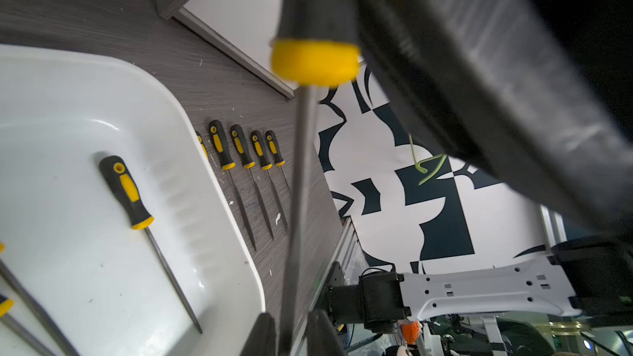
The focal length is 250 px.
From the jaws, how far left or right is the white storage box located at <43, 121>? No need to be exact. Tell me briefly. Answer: Estimate: 175 millimetres to the left.
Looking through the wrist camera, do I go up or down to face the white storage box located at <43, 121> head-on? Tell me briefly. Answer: Up in the wrist-cam view.
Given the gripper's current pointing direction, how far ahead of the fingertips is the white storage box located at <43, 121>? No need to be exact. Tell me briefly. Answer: 115 millimetres ahead.
